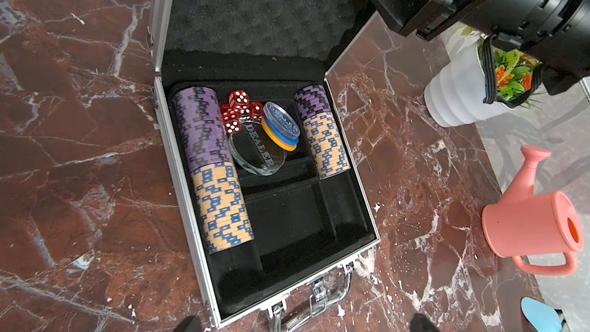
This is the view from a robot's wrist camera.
Find the gripper-frame vertical offset from the pointing axis to the poker set case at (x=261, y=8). Answer: Should be 9 cm up.
How far forward of the tool tip is the poker set case, along the tool axis? Answer: 22 cm along the approach axis.
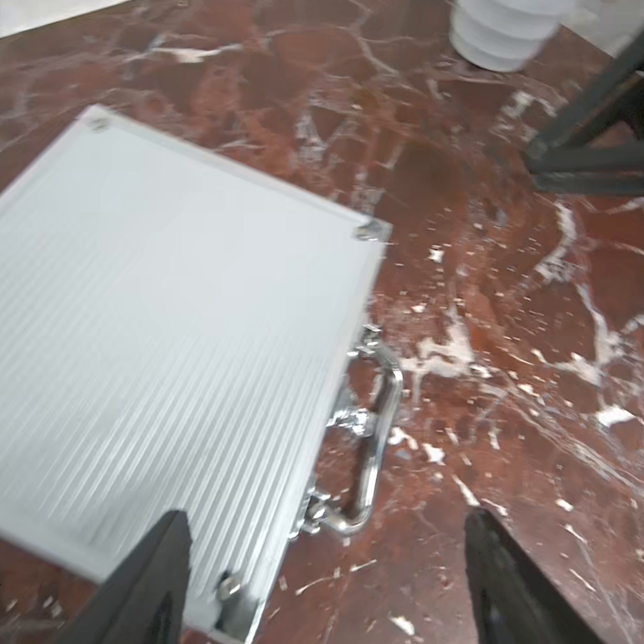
How far forward of the tool tip is the chrome handle, along the tool axis? Answer: 10 cm along the approach axis.
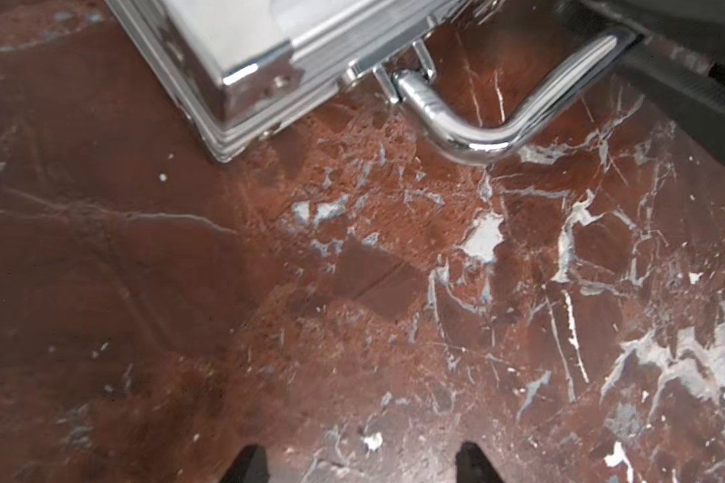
How far forward of the tool tip is the chrome handle, along the tool axis? Answer: 6 cm along the approach axis.
